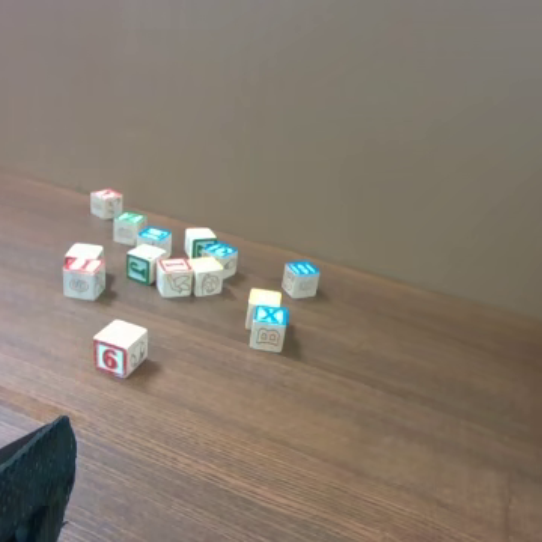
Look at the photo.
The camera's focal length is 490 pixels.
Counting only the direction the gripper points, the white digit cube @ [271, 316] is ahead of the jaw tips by 0.312 metres.
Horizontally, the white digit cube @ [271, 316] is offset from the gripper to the left.
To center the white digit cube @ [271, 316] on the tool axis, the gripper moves 0.038 metres to the left and 0.151 metres down.
